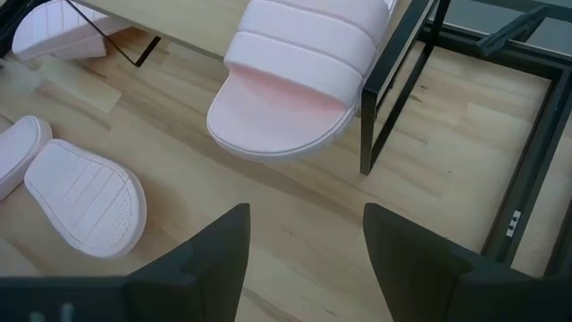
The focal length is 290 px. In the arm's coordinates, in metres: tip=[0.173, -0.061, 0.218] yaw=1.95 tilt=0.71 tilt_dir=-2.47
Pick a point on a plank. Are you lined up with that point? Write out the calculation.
Plank: at (192, 34)
Spot straight below the gripper: (344, 243)
Offset right in the picture: about -0.126 m
Offset up in the picture: about 0.189 m
Picture right, in the arm's axes = (cos(yaw), sin(yaw)) = (cos(1.95), sin(1.95)) = (-0.370, 0.929)
Picture up, in the arm's axes = (-sin(yaw), cos(yaw)) = (-0.929, -0.370)
Move = offset right * picture right + offset up * picture up = -0.126 * (-0.370, 0.929) + 0.189 * (-0.929, -0.370) = (-0.129, -0.187) m
New position = tip + move = (0.173, -0.061) + (-0.129, -0.187) = (0.044, -0.248) m
Length of the move = sqrt((-0.129)^2 + (-0.187)^2) = 0.227 m
Lined up (within 0.02 m)? 0.227 >= 0.02, so no
